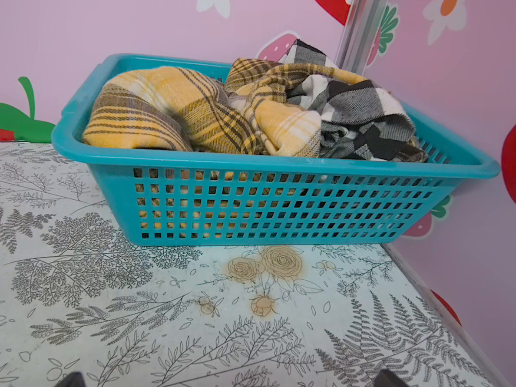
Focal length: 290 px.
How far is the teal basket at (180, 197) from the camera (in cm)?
22.4
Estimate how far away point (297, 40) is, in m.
0.372
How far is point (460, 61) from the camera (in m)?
0.300
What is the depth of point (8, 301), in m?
0.217
